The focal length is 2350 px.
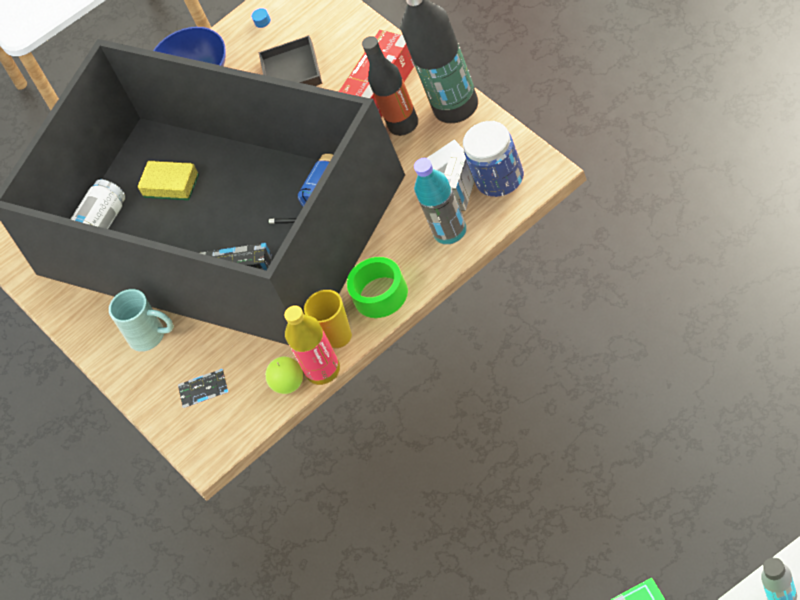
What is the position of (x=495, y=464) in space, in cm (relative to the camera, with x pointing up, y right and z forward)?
(-32.5, 18.9, 463.5)

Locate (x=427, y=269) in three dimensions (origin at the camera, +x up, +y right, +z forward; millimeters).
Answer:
(54, 49, 4152)

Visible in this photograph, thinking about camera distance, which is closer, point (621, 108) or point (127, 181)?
point (127, 181)

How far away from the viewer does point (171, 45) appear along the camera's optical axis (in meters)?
4.587

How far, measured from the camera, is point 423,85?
168.27 inches

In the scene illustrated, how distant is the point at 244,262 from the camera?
4219 mm

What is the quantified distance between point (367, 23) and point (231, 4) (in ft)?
3.613

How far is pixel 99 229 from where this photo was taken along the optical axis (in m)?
4.112

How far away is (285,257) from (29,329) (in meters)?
1.339

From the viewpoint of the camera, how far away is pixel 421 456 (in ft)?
15.394

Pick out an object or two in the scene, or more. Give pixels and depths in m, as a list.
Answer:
- mug [138, 320]: 4.147 m

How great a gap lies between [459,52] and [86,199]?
751 mm

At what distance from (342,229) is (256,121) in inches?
13.50

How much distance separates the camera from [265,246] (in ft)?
13.878

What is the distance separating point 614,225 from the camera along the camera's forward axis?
4895 millimetres

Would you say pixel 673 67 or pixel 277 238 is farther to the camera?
pixel 673 67

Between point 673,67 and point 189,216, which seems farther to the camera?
point 673,67

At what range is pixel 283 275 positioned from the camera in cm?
398.5
